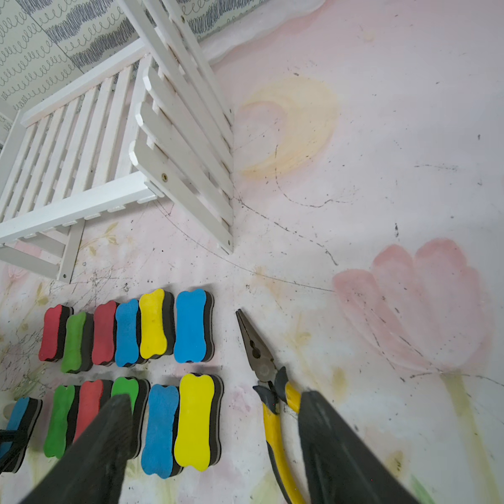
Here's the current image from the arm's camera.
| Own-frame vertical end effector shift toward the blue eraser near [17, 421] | Down. |
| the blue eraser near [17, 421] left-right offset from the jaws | 235 millimeters left. |
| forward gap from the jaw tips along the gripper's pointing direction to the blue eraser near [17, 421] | 150 millimeters. |
